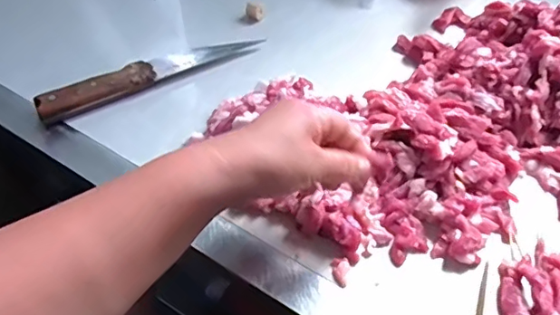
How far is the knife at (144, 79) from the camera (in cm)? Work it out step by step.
Edge pixels: (42, 121), (264, 40)
Actual span parallel to the image plane ≈ 24.7 cm
Apparent span = √((264 - 42)² + (121 - 40)²) = 236 px
Focal length ≈ 540 px
Depth = focal length · actual span / apparent span = 540 · 24.7 / 236 = 56.5 cm
